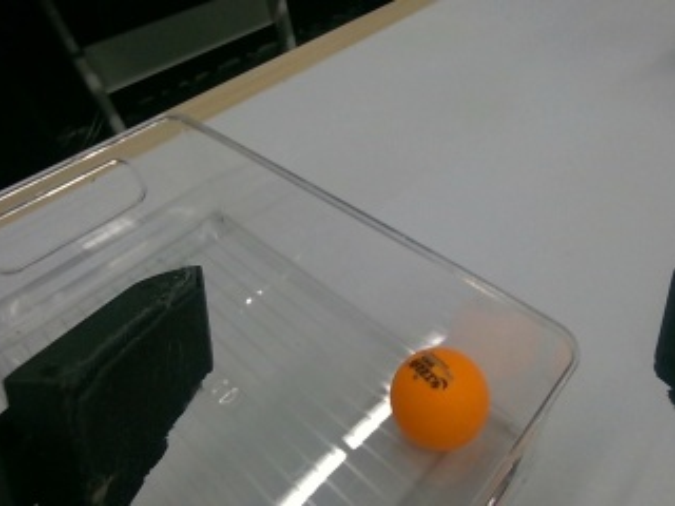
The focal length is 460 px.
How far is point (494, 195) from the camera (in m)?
0.325
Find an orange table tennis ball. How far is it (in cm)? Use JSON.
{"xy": [437, 388], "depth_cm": 17.4}
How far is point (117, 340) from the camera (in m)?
0.062
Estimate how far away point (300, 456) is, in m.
0.205
